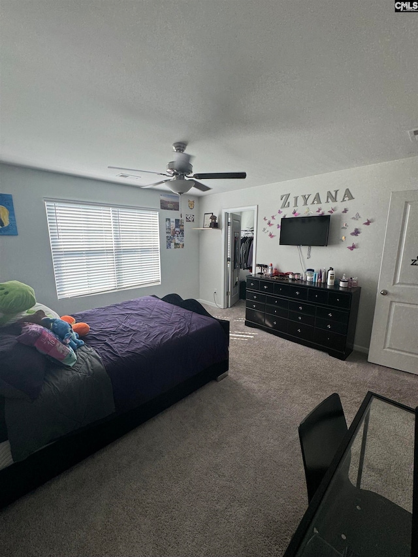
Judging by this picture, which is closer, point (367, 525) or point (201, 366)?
point (367, 525)

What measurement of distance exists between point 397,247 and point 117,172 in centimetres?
369

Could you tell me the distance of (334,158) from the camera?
2574mm

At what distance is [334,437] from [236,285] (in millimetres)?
4195

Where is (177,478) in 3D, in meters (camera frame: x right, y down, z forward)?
(-0.20, 1.32, 1.45)

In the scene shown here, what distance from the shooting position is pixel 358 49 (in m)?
1.10

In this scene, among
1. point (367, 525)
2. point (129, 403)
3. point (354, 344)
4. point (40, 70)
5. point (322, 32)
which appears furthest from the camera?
point (354, 344)

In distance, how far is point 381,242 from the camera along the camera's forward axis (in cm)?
280

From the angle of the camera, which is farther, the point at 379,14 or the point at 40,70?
the point at 40,70

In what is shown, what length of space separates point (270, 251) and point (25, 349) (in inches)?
140

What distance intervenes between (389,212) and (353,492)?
268 centimetres

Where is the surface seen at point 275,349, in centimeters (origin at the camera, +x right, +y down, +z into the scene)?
(94, 100, 309)

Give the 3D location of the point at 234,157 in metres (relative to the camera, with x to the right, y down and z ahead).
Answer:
(0.30, -1.42, 2.58)

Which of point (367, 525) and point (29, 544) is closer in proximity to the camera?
point (367, 525)

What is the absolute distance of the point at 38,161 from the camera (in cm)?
269

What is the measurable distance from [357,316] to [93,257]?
416cm

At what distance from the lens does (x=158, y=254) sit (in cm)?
451

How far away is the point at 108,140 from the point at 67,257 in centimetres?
205

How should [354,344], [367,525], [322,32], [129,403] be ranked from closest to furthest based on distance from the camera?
[367,525]
[322,32]
[129,403]
[354,344]

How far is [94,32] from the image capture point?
3.36ft

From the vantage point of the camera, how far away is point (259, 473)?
1474mm

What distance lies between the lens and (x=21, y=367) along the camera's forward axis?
1.31 metres

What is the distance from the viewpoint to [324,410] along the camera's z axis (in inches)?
40.5
